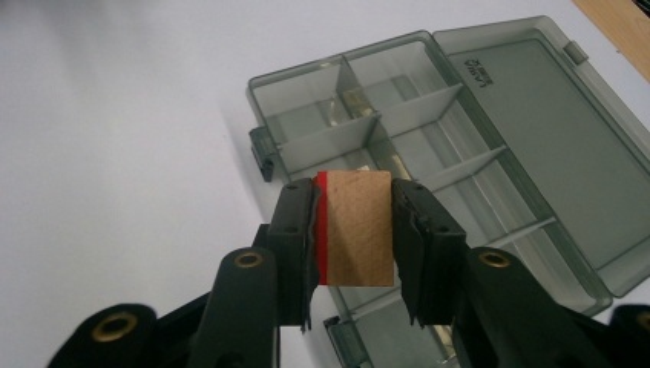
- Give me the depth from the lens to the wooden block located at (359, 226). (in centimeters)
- 8.8 cm.
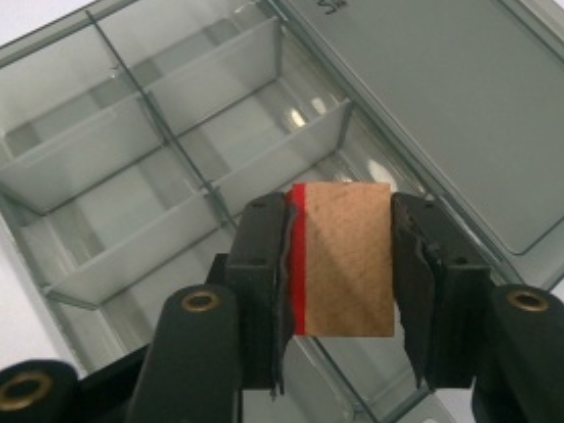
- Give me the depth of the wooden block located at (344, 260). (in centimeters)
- 8.8 cm.
